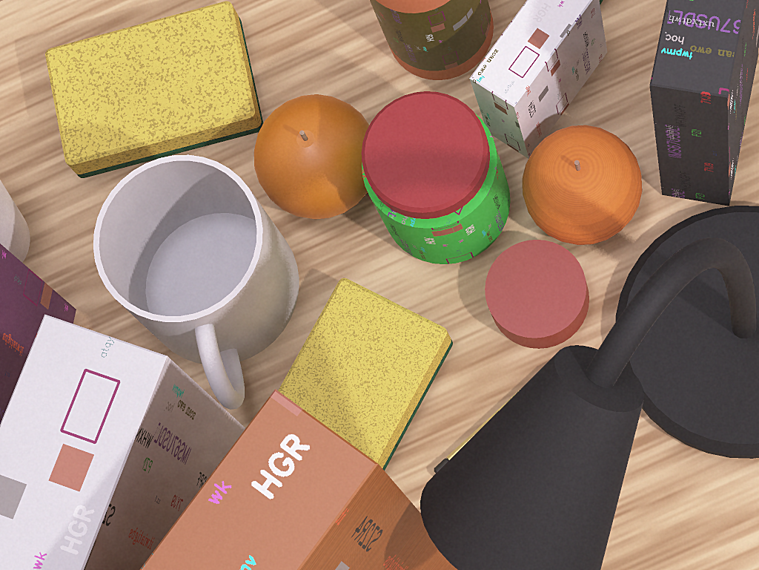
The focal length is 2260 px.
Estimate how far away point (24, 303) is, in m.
1.149
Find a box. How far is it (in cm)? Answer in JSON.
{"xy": [538, 69], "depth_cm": 113.3}
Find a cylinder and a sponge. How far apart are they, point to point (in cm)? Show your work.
Cylinder: at (537, 294), depth ~ 116.8 cm
Sponge: at (153, 90), depth ~ 122.8 cm
Difference in the image plane ~ 23.3 cm
Depth difference = 122.8 - 116.8 = 6.0 cm
Total distance = sqrt(difference in the image plane**2 + depth difference**2) = sqrt(23.3**2 + 6.0**2) = 24.1 cm
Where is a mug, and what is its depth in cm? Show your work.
Position in the image: (195, 260)
Opposite edges: (146, 327), (263, 209)
Span in the image = sqrt((263 - 146)**2 + (327 - 209)**2) = 166 px
Physical span ~ 8.5 cm
Depth = focal length * physical span / span in the image = 2260 * 8.5 / 166 = 115.7 cm
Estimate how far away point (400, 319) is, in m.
1.172
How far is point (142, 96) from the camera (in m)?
1.228
